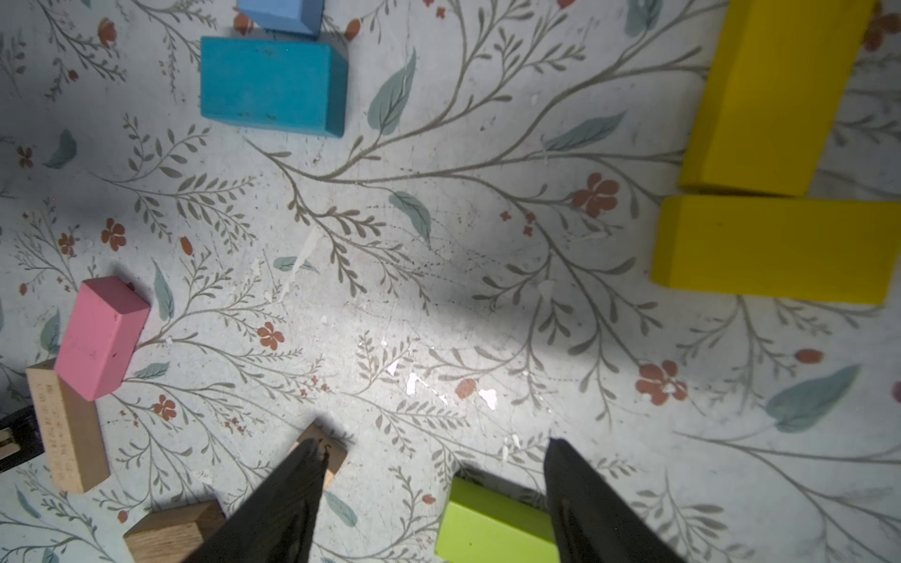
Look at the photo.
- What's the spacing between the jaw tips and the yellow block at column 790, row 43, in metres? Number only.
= 0.156
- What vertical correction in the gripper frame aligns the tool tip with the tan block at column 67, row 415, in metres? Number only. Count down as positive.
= 0.063
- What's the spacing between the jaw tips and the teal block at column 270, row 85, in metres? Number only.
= 0.144
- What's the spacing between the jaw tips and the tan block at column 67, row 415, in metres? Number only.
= 0.237
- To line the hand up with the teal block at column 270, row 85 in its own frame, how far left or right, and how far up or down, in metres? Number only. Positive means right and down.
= [-0.069, -0.095]
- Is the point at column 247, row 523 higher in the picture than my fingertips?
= no
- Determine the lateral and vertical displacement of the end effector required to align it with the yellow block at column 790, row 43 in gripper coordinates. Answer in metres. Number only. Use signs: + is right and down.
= [0.105, -0.104]
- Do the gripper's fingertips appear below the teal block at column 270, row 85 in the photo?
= yes
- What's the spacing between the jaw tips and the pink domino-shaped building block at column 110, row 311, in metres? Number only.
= 0.184
